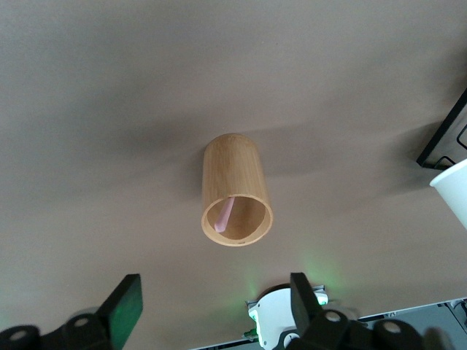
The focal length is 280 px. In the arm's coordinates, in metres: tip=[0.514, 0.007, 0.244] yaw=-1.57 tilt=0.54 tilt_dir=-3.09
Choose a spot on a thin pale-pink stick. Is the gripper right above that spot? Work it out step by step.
Thin pale-pink stick: pixel (225, 214)
Spot straight below the gripper: (218, 105)
Error right in the image ≈ 0.005 m
Error up in the image ≈ -0.099 m
Image right, in the arm's axes = (cos(yaw), sin(yaw)) = (cos(-1.57), sin(-1.57)) = (0.001, -1.000)
Image up, in the arm's axes = (-sin(yaw), cos(yaw)) = (1.000, 0.001)
Move = error right × image right + error up × image up = 0.005 × (0.001, -1.000) + (-0.099) × (1.000, 0.001) = (-0.099, -0.005) m
Target = tip + move = (0.514, 0.007) + (-0.099, -0.005) = (0.415, 0.002) m
Length of the move = √((-0.099)² + (-0.005)²) = 0.099 m
Lined up (within 0.02 m)? 0.099 ≥ 0.02, so no
